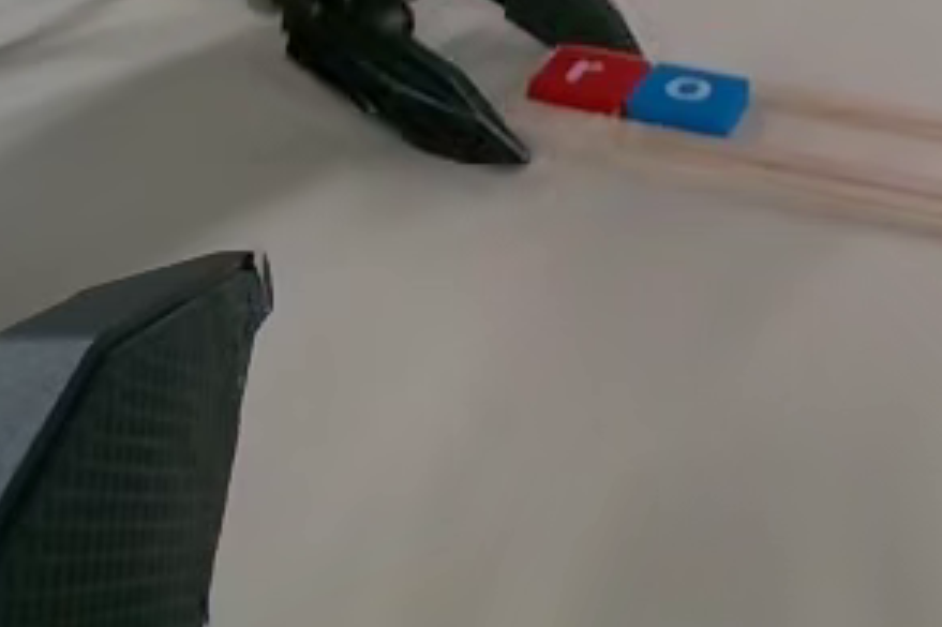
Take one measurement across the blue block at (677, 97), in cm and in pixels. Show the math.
True size ≈ 3.4 cm
Edge pixels: (639, 90), (746, 110)
Size in the image = √((746 - 639)² + (110 - 90)²) = 109 px
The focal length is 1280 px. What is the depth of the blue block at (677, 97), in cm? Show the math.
Distance = focal length · true size / size in the image = 1280 · 3.4 / 109 = 39.9 cm
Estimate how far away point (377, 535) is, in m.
0.253
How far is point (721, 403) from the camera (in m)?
0.289
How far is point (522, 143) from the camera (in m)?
0.379
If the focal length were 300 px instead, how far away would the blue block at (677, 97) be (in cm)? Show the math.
Distance = focal length · true size / size in the image = 300 · 3.4 / 109 = 9.4 cm
